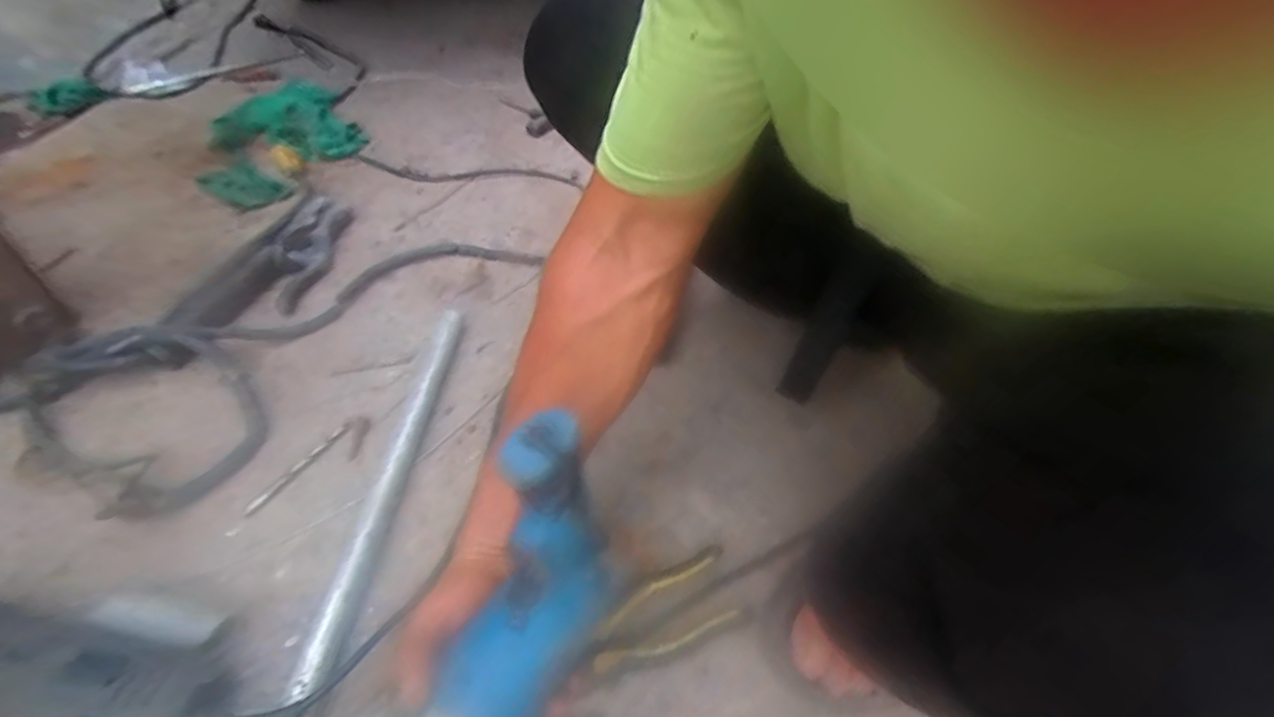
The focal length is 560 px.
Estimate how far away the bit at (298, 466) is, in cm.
52.8
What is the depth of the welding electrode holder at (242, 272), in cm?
65.9
